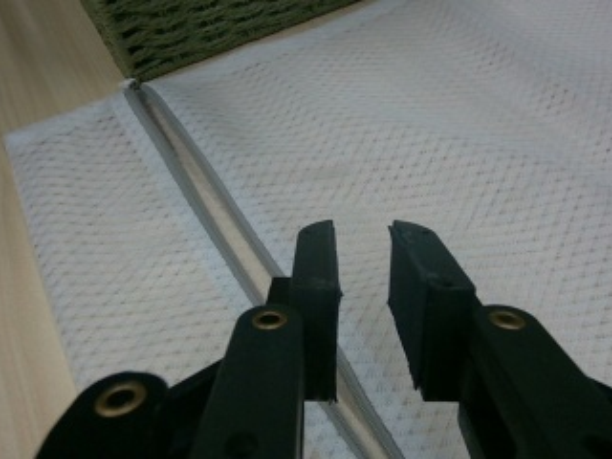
<question>What's the distance to pixel (601, 117) from the camera position (mm)? Just the number.</question>
<answer>245</answer>
<question>What distance separates pixel (509, 327) from the camera (mm)? Just the number.</question>
<answer>68</answer>
<question>Please tell me the depth of pixel (79, 306) as seen from the camera. (Unit: mm) Just the number.</question>
<answer>191</answer>
<question>Is it pixel (73, 343) or pixel (526, 109) that's closer to the camera?</question>
<answer>pixel (73, 343)</answer>
<question>Report the depth value at pixel (125, 71). (Unit: mm) Just the number.</question>
<answer>272</answer>
